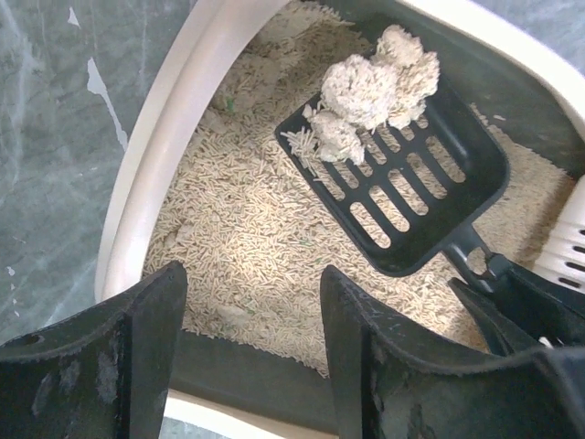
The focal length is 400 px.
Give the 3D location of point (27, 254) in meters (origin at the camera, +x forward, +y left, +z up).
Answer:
(0.249, 0.175, -0.023)

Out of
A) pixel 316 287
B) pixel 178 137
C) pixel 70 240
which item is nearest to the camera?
pixel 178 137

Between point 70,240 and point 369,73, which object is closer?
point 369,73

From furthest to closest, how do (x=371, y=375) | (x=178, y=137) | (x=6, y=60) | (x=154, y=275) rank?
(x=6, y=60) > (x=178, y=137) > (x=154, y=275) > (x=371, y=375)

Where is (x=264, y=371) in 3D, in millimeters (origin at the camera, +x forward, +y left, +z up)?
(280, 20, -109)

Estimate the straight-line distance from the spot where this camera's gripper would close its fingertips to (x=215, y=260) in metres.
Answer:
0.130

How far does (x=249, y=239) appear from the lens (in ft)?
0.902

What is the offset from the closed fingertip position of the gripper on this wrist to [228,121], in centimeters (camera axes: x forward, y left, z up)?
(8.5, 2.3, 7.7)

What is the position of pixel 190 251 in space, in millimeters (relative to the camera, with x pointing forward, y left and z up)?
(259, 68, -22)

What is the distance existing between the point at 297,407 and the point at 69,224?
7.50 inches

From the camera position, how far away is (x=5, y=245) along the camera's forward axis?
0.799 feet

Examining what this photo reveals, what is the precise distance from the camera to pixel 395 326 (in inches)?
3.44

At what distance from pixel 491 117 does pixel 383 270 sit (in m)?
0.153

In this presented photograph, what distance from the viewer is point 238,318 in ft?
0.899

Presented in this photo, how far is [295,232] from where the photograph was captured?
281 millimetres

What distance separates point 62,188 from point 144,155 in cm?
11.6

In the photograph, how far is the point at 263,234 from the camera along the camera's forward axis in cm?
27.6

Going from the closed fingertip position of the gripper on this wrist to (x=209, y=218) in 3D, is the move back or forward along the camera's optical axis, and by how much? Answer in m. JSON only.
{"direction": "forward", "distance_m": 0.110}

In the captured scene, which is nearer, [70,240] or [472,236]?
[472,236]

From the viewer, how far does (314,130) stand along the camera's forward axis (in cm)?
21.3

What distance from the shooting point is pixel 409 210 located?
248 mm

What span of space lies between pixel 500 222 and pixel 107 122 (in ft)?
0.999

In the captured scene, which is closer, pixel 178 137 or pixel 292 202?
pixel 178 137

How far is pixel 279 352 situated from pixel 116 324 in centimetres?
23.8

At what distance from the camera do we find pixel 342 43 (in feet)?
0.805

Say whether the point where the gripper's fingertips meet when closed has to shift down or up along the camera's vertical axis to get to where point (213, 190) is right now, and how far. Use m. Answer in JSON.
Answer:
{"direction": "up", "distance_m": 0.037}

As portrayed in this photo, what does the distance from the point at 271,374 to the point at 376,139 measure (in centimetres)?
17.6
